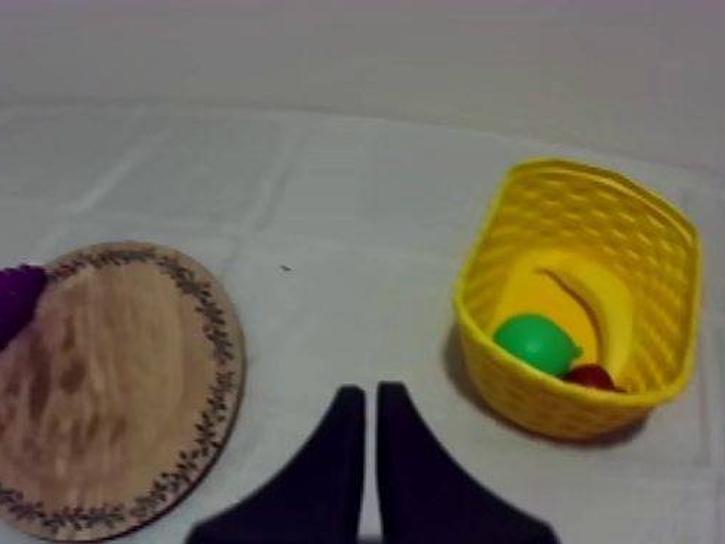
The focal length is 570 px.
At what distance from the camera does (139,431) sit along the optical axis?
0.428 meters

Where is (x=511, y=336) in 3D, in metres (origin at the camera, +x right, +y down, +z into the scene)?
(0.113, 0.049, 0.416)

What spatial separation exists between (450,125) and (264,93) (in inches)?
9.43

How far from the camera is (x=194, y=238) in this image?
560 millimetres

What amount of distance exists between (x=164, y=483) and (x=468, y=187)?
41.7 centimetres

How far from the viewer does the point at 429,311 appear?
0.496m

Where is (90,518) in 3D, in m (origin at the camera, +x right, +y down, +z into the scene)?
(-0.217, 0.193, 0.377)

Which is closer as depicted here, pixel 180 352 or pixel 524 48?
pixel 180 352

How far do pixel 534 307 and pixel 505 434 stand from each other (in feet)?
0.403

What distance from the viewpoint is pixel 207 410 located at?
1.423 feet

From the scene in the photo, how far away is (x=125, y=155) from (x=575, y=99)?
546 millimetres

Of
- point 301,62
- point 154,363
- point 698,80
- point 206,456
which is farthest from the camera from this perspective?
point 301,62

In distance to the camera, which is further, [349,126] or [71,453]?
[349,126]

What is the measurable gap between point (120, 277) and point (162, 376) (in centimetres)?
13.0

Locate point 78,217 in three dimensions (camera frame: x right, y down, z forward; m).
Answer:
(-0.328, -0.062, 0.590)

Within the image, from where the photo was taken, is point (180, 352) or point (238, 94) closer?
point (180, 352)

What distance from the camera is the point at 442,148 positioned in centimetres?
63.3

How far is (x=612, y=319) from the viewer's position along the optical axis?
46.0 cm

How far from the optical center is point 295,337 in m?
0.485

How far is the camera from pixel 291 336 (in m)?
0.485

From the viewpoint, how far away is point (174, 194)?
60.3 centimetres

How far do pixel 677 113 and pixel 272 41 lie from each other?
1.597 feet

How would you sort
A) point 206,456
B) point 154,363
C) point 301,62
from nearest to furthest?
point 206,456
point 154,363
point 301,62
